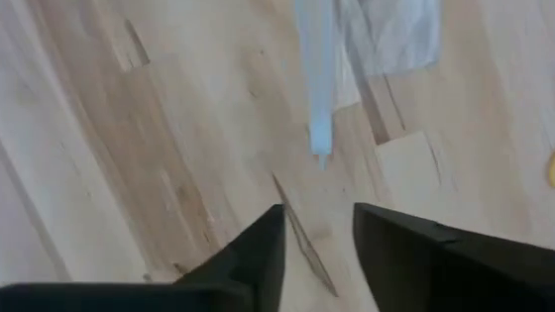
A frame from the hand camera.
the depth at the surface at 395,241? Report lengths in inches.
3.1 in.

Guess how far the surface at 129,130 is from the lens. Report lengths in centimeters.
Roughly 20.5 cm.

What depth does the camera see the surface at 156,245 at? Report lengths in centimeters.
Depth: 21.6 cm.

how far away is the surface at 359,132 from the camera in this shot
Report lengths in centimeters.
20.7 cm from the camera.

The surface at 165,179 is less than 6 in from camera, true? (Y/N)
N.

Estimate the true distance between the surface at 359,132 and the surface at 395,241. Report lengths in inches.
Straight line: 5.4 in.

